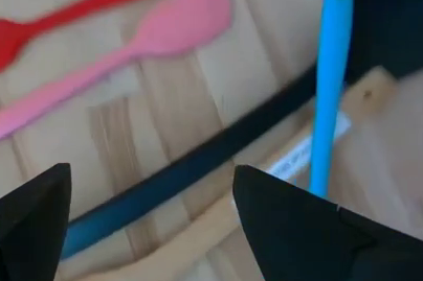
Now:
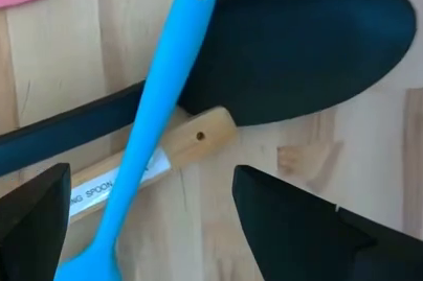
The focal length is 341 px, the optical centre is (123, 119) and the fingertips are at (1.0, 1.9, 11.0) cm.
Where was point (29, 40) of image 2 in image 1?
[215, 66]
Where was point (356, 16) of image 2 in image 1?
out of view
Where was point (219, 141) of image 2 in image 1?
[383, 94]
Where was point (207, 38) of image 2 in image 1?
[351, 22]
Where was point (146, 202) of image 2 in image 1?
[336, 160]
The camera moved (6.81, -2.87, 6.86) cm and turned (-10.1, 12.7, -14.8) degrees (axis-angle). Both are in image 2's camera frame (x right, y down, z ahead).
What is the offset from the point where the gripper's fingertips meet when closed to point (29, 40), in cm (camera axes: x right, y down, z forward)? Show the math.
Same point in image 1: (215, 66)
Lens distortion: small
Without the rotation = (215, 66) rotated by (10.1, -12.7, 14.8) degrees = (158, 22)
Shift in x = 158 - 29 = 129 px
Pixels from centre = 158 - 123 = 35 px
Depth = (focal length * move right - pixels from centre * move ahead) / shift = (341 * 6.81 - 35 * 6.86) / 129 = (2322.21 - 240.1) / 129 = 2082.11 / 129 = 16.1 cm
Right of the camera = (x - centre x) * depth / focal length = (29 - 123) * 16.1 / 341 = -4.4 cm
Down from the camera = (y - centre y) * depth / focal length = (40 - 119) * 16.1 / 341 = -3.7 cm
Offset = (right, down, depth) - fingertips = (-4.4, -3.7, 16.1) - (1.0, 1.9, 11.0) = (-5.4, -5.6, 5.1) cm
Would closing now pinch that exact spot? no
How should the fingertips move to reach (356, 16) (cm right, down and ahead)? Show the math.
Same point in image 1: out of view, so can't triangulate
Depth ≈ 14.5 cm
Right of the camera ≈ 10.1 cm
Down from the camera ≈ -4.5 cm
Offset = (right, down, depth) - fingertips = (10.1, -4.5, 14.5) - (1.0, 1.9, 11.0) = (9.1, -6.4, 3.5) cm
Would closing now pinch that exact spot? no
